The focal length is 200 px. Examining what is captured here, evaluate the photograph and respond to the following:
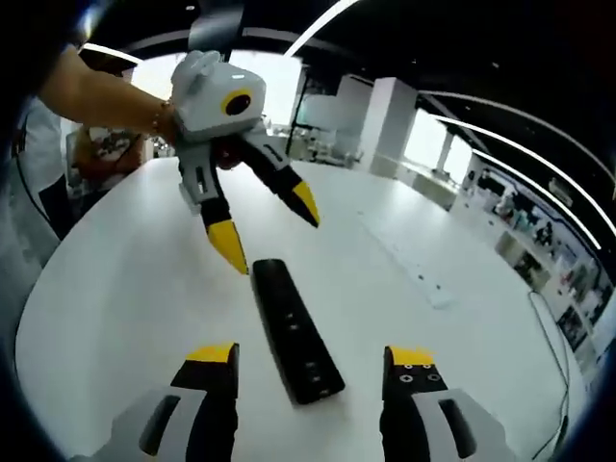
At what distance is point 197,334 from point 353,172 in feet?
2.764

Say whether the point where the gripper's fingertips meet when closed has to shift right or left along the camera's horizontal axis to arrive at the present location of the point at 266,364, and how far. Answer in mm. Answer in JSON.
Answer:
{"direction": "left", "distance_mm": 46}

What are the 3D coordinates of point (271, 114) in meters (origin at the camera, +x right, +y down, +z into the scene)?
(-0.659, -2.339, 2.970)

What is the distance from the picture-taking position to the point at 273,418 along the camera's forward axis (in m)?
0.103

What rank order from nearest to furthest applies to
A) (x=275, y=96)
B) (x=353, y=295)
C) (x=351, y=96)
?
(x=353, y=295) → (x=275, y=96) → (x=351, y=96)

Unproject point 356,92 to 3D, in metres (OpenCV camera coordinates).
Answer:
(0.923, -3.035, 3.068)

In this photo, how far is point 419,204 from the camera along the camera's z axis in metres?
0.684

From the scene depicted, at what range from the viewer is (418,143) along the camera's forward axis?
352.4cm

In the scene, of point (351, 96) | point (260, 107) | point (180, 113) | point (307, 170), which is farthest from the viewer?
point (351, 96)

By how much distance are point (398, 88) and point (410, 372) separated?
4168 millimetres

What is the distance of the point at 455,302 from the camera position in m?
0.247

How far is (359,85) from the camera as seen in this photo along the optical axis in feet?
9.744

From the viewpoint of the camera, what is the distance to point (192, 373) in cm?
6.6

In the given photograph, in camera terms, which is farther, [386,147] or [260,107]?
[386,147]

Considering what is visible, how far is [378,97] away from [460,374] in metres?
4.194

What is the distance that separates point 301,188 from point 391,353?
0.507ft

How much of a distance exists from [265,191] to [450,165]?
5119 millimetres

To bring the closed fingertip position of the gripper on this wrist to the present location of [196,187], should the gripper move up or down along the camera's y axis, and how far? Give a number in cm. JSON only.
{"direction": "up", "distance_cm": 10.6}

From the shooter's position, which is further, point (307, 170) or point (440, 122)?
point (440, 122)

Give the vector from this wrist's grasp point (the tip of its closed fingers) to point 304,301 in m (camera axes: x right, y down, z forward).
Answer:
(-0.016, 0.000, 0.075)

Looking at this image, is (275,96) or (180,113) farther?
(275,96)

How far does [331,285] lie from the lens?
0.231 m

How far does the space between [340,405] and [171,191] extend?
1.495 feet

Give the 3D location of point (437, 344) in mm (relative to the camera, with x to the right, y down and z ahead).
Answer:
(146, 111, 180)

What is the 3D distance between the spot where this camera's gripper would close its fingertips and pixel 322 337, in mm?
52

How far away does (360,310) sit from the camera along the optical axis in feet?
0.680

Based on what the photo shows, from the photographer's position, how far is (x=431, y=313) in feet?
0.725
